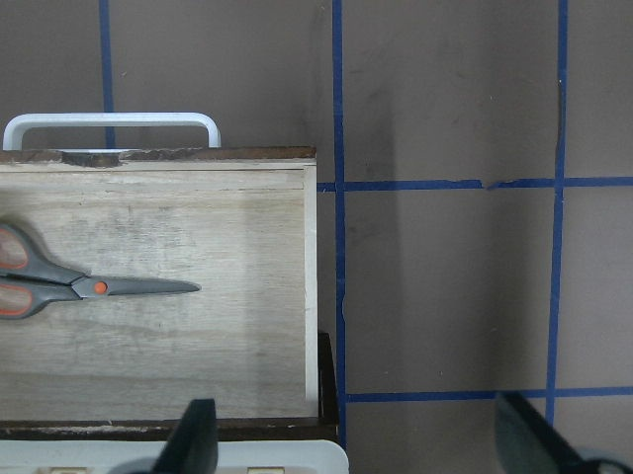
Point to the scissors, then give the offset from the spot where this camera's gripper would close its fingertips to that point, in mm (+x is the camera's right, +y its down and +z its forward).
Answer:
[90, 286], offset (-205, -16, 222)

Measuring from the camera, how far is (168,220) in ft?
1.269

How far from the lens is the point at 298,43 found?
0.481 metres

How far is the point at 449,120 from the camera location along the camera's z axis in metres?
0.491

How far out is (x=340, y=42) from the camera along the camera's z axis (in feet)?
1.580

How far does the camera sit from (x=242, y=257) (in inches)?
15.19

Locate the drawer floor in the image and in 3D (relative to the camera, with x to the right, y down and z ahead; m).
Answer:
(199, 337), at (-0.104, 0.088, 0.387)

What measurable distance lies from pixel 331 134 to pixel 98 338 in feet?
0.978

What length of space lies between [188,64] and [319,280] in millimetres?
271

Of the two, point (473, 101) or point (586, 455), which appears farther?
point (586, 455)

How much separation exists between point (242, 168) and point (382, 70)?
0.225 metres

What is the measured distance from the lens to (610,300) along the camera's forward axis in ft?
1.679

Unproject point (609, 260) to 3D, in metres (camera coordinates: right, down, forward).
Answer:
(0.320, 0.029, 0.508)

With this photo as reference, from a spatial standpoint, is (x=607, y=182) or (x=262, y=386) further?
(x=607, y=182)

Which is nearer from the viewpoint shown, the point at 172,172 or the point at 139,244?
the point at 172,172

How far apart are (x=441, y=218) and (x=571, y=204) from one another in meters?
0.143

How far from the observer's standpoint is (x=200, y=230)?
0.386m

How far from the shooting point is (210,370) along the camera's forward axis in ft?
1.269

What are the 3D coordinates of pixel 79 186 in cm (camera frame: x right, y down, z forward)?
(-19.7, -3.9, 37.0)
